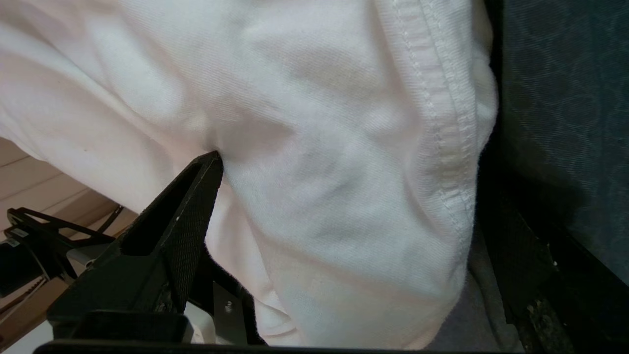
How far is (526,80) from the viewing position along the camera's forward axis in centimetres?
9.2

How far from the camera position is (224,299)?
39.1cm

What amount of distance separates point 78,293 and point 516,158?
120mm

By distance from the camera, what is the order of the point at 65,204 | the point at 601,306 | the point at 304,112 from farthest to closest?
1. the point at 65,204
2. the point at 304,112
3. the point at 601,306

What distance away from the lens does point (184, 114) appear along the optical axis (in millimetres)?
112

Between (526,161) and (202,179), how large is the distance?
0.10m

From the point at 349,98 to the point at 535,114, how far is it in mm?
56

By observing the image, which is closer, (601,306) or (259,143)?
(601,306)

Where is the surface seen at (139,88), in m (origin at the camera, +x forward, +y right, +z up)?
(0.118, -0.067, 0.034)

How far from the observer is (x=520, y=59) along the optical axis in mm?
90

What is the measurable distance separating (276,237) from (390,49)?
0.229 feet

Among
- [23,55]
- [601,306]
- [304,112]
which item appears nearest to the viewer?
[601,306]

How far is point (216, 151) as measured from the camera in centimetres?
11.6

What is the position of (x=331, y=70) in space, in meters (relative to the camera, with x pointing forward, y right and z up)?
(0.091, 0.004, 0.031)

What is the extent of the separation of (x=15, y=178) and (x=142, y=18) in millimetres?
1309

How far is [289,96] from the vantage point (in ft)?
0.30

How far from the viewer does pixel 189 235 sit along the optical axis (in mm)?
93

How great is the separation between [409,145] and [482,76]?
29mm

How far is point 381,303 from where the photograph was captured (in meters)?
0.11

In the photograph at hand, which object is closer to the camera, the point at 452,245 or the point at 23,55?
the point at 452,245

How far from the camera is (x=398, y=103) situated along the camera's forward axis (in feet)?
0.29

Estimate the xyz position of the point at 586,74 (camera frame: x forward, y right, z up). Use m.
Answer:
(0.086, 0.075, 0.029)

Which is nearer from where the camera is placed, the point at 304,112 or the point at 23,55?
the point at 304,112
